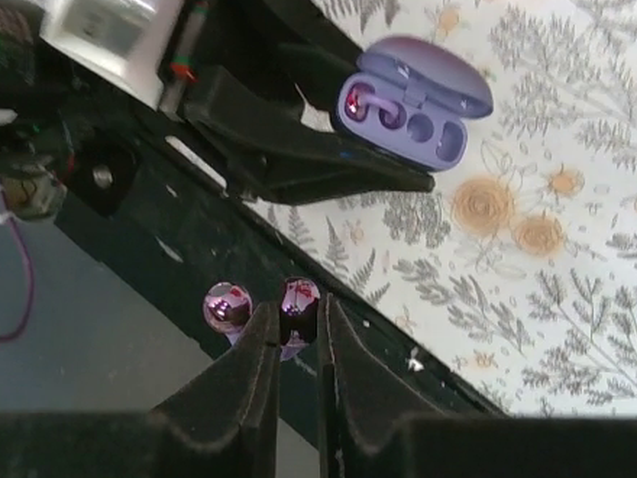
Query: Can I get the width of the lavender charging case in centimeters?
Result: roughly 5.2 cm
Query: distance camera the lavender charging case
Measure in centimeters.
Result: roughly 24.0 cm
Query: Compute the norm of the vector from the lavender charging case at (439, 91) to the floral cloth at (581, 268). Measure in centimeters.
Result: roughly 20.1 cm
